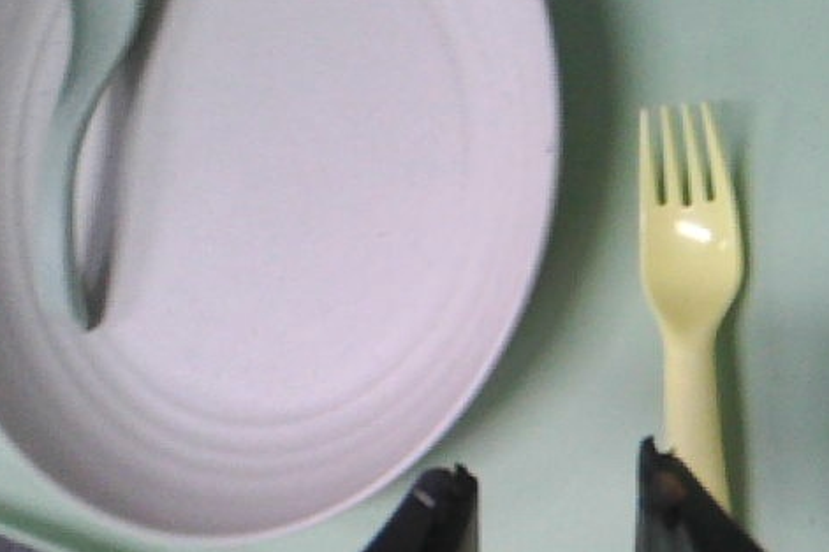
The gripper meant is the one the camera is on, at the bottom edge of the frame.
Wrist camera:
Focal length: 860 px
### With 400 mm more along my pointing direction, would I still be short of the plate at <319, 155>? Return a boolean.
False

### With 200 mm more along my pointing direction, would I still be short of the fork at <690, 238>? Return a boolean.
False

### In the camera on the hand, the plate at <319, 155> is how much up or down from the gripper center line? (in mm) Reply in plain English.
In the end effector frame, the vertical misalignment between the approach axis and the plate at <319, 155> is 18 mm up.

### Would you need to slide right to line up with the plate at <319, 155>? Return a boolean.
False

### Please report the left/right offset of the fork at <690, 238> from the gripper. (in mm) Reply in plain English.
Measured left/right from the fingertips, the fork at <690, 238> sits 35 mm right.

